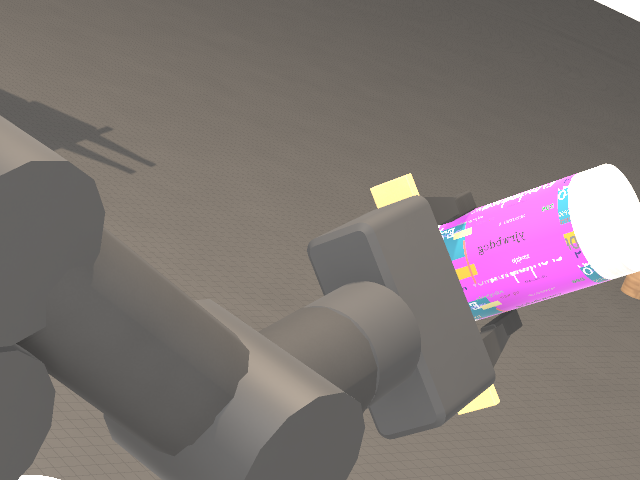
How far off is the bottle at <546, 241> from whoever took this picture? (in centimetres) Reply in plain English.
Close to 75.5 centimetres.
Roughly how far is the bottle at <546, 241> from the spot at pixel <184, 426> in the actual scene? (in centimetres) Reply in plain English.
Around 26.4 centimetres.
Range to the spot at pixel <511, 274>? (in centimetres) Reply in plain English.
76.9 centimetres from the camera.
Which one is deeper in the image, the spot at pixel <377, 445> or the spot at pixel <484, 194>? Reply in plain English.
The farther one is the spot at pixel <484, 194>.
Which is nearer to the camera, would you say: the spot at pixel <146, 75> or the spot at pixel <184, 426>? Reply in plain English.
the spot at pixel <184, 426>
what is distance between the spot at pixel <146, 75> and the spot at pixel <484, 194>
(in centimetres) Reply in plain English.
approx 42.3 centimetres
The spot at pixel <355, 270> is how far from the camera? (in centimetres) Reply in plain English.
Depth: 68.8 centimetres.
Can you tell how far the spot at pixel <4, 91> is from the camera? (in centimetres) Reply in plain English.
I'd estimate 154.2 centimetres.
